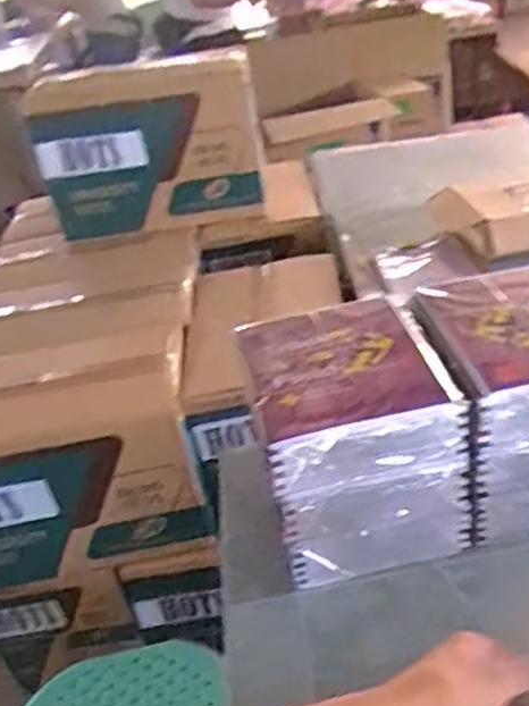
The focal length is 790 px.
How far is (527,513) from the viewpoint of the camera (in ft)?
2.210

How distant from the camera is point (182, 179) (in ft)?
6.117

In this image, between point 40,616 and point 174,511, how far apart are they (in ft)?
1.233

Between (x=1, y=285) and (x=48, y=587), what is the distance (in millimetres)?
745

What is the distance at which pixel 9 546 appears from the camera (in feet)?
4.574

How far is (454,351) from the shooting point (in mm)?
678

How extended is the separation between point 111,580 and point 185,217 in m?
0.845

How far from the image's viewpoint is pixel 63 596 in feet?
4.782

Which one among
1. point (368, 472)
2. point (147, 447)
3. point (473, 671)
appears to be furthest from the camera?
point (147, 447)

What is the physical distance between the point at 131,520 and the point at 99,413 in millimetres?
200

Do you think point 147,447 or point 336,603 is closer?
point 336,603

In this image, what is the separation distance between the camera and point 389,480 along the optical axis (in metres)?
0.633

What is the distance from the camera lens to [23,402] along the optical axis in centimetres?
133.3

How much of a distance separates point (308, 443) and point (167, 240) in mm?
1289

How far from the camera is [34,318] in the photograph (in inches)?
65.82

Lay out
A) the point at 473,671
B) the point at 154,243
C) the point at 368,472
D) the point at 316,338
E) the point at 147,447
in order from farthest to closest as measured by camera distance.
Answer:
1. the point at 154,243
2. the point at 147,447
3. the point at 316,338
4. the point at 368,472
5. the point at 473,671

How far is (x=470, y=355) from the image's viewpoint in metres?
0.667

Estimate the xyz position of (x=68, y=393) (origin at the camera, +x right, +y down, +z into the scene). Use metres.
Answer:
(-0.320, 0.070, 1.360)

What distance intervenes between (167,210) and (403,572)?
134.5 centimetres

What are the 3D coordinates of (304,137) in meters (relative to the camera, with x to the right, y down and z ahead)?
(0.141, -0.707, 2.729)

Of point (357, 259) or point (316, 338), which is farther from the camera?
point (357, 259)

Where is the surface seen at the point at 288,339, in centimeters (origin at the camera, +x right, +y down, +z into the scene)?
(2.3, -1.1, 74.4)
